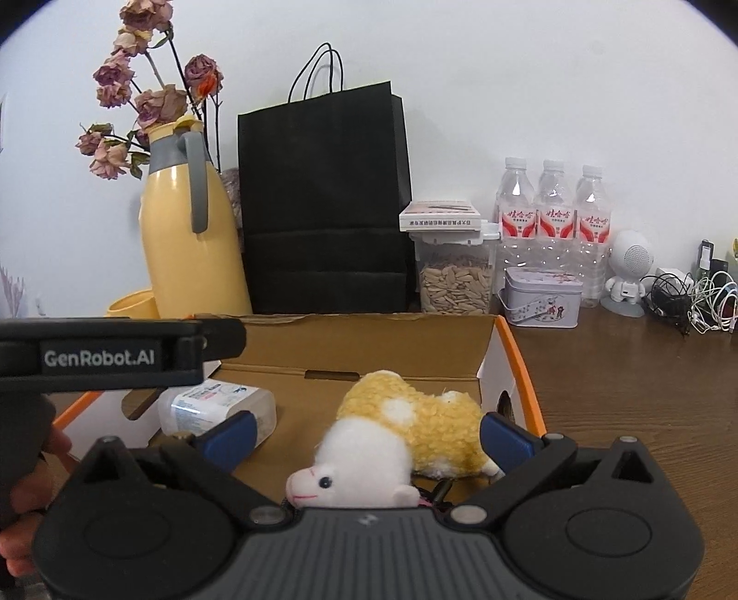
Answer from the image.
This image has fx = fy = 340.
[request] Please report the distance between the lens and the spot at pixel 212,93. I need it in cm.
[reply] 32.0 centimetres, roughly.
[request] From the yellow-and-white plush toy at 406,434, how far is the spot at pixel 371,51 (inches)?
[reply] It comes to 22.5 inches.
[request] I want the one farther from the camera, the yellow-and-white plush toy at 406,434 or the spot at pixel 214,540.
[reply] The yellow-and-white plush toy at 406,434 is farther.
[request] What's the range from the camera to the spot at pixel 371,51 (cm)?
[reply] The camera is 42.4 centimetres from the spot at pixel 371,51.
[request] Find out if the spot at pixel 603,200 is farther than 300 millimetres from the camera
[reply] Yes.
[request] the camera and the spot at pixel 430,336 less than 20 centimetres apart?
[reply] No.
